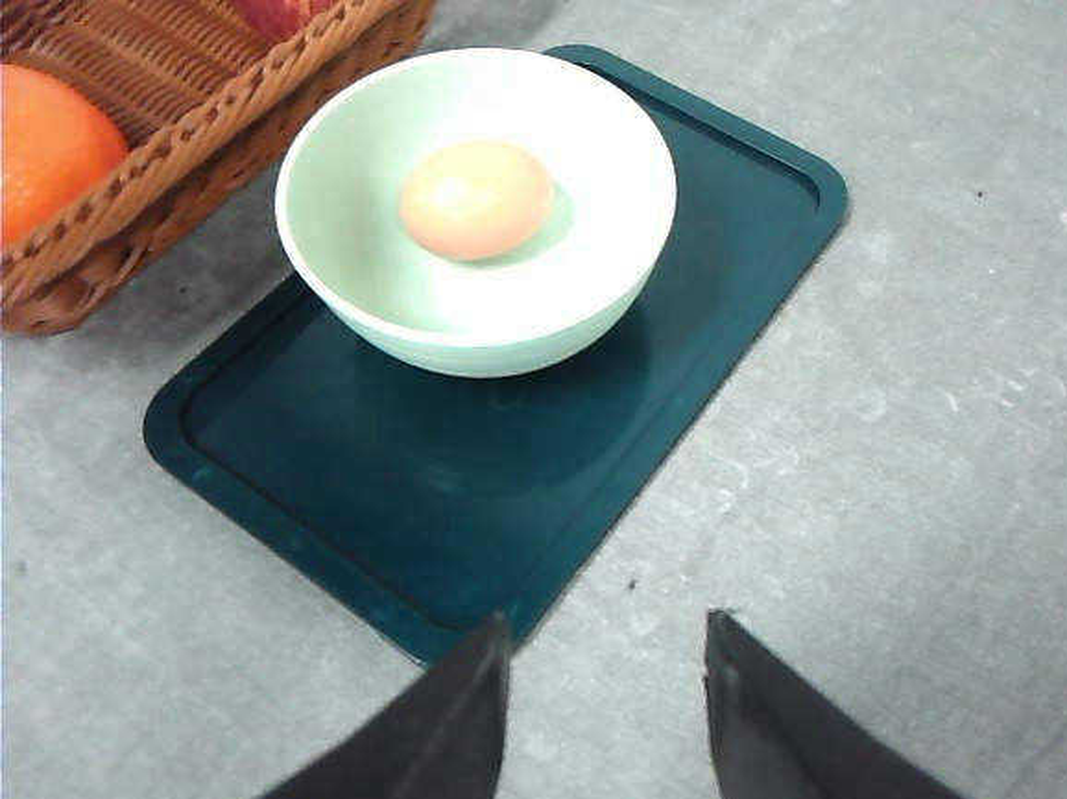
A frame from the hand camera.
How wide is the tan egg, so I know how far to open the claw? Tell me briefly.
I'd estimate 2.3 inches.
What's the distance between the green bowl at column 591, row 205 and the black tray at column 464, row 480? Tell me briefly.
Straight line: 4.6 inches.
